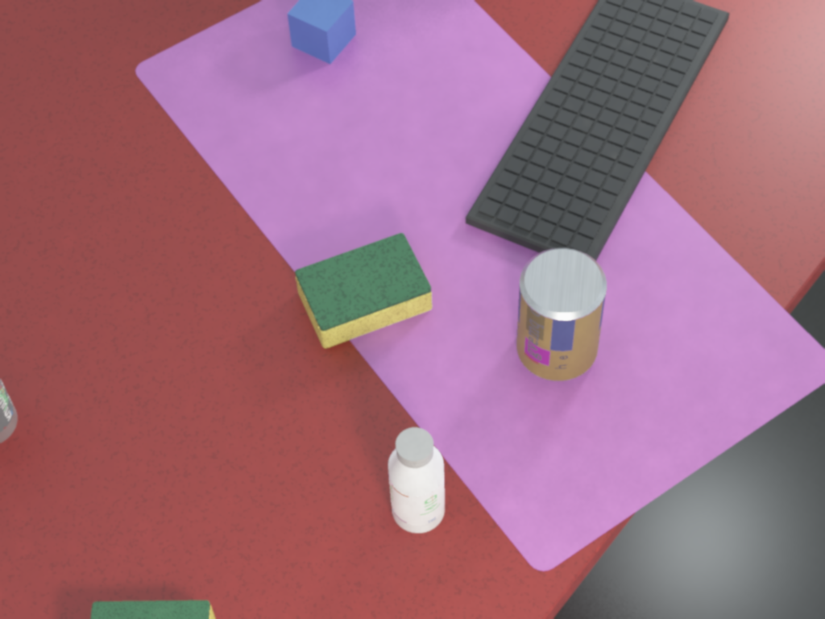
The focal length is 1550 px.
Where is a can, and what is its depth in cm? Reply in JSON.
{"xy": [560, 313], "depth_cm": 129.6}
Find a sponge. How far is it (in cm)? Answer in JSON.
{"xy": [363, 289], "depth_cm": 140.3}
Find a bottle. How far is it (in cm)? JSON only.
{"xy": [416, 481], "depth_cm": 123.7}
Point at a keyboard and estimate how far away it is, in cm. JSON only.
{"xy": [597, 125], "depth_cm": 152.4}
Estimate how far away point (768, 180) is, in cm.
150.3
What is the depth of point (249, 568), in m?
1.30
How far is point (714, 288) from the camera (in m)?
1.44
